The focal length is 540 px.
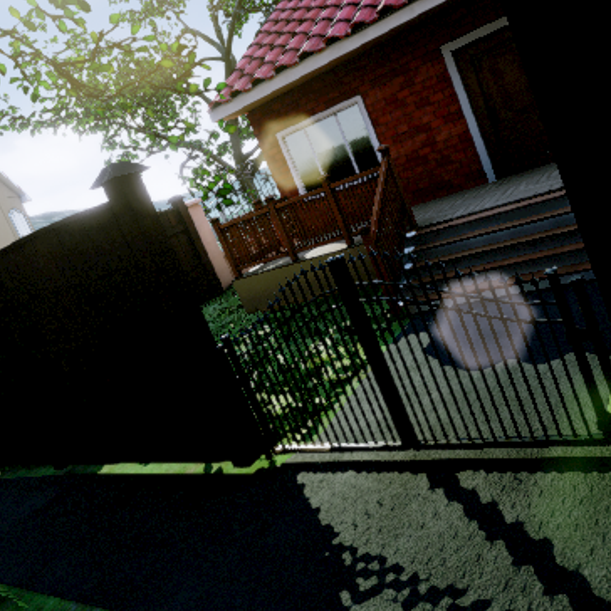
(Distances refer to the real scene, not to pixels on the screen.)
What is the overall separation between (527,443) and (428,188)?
6158mm

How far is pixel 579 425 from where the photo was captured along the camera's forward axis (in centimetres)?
329

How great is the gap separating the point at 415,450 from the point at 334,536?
2.47 feet

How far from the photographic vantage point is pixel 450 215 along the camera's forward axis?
22.1 ft

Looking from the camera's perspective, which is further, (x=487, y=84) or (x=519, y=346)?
(x=487, y=84)

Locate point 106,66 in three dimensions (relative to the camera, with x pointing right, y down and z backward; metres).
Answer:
(-1.01, -1.25, -2.79)

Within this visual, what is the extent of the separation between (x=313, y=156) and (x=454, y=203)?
130 inches

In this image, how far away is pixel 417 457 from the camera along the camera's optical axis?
12.6 ft

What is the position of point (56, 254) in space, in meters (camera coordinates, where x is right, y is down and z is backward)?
(-2.16, -0.51, -5.09)

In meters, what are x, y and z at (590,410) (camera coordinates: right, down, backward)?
(1.84, 0.66, -3.36)

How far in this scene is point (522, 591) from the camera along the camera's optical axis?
2.53 m

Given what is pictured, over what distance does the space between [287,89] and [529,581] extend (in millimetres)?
8546

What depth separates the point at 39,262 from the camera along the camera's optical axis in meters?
5.31

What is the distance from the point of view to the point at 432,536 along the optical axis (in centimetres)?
311

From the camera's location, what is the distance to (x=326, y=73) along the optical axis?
8.83 meters

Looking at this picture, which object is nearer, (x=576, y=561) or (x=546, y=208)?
(x=576, y=561)

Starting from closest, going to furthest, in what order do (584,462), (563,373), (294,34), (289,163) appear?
1. (584,462)
2. (563,373)
3. (294,34)
4. (289,163)

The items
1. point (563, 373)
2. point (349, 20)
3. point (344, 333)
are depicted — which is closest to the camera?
point (563, 373)

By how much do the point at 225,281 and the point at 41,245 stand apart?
7.49 metres

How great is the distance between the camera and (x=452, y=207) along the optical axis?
7296mm

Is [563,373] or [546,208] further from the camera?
[546,208]

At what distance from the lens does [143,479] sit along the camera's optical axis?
5.61 m

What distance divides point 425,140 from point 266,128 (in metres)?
3.28
